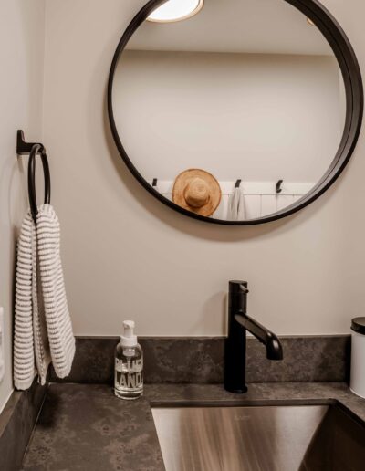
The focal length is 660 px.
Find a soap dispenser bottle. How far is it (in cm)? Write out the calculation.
Pixel: (129, 365)
Opposite edges: (129, 320), (129, 398)
Size in pixels = 398 - 320 = 78 px
True size ~ 19.1 cm
Depth = focal length * true size / size in pixels = 660 * 19.1 / 78 = 161.6 cm
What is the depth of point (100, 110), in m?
1.68
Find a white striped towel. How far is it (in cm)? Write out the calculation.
Pixel: (41, 303)
Opposite edges: (41, 206), (43, 383)
Size in pixels = sqrt((43 - 41)**2 + (383 - 206)**2) = 177 px
True size ~ 37.5 cm
Depth = focal length * true size / size in pixels = 660 * 37.5 / 177 = 139.8 cm
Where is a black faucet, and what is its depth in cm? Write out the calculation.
Pixel: (239, 339)
Opposite edges: (244, 281), (244, 392)
Size in pixels = 392 - 281 = 111 px
True size ~ 27.6 cm
Depth = focal length * true size / size in pixels = 660 * 27.6 / 111 = 164.1 cm
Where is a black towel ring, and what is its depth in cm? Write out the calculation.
Pixel: (32, 178)
Opposite edges: (36, 223), (38, 144)
Size in pixels = sqrt((38 - 36)**2 + (223 - 144)**2) = 79 px
True size ~ 16.6 cm
Depth = focal length * true size / size in pixels = 660 * 16.6 / 79 = 138.7 cm
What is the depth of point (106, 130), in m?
1.68
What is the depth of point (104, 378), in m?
1.68
